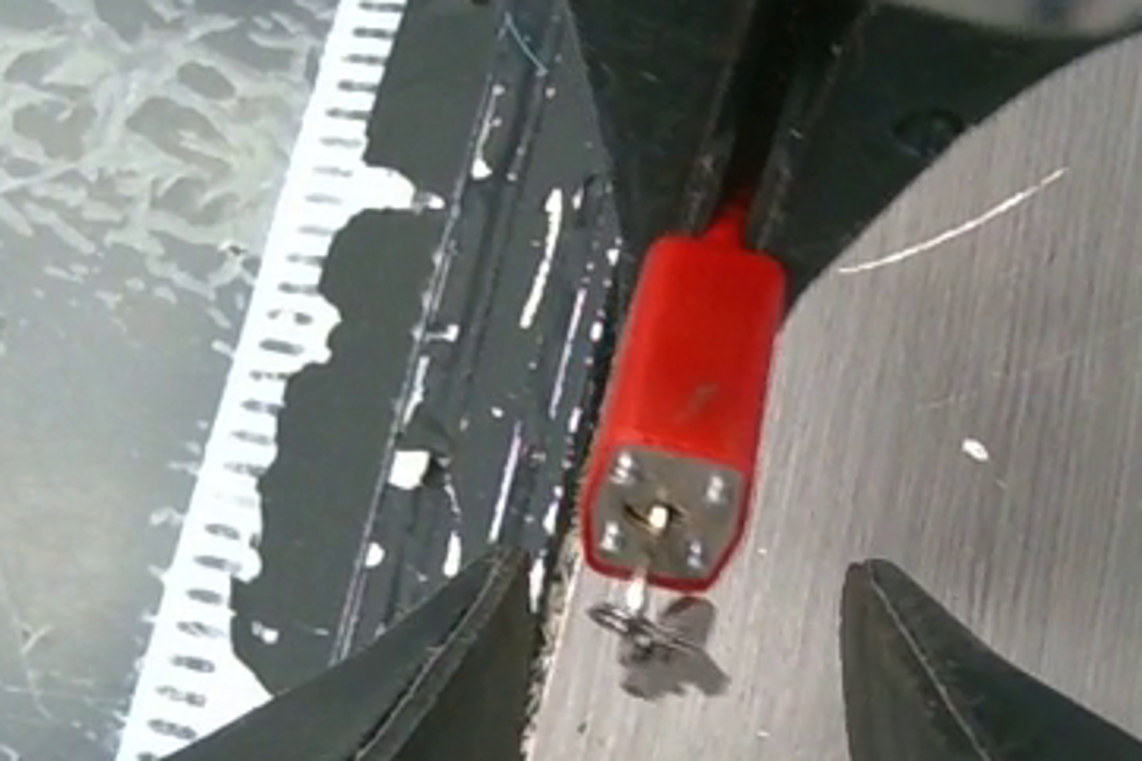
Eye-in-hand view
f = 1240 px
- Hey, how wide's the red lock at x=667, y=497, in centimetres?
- 1.7 centimetres
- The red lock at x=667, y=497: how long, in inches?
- 1.8 inches
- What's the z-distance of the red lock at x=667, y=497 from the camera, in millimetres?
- 138 millimetres
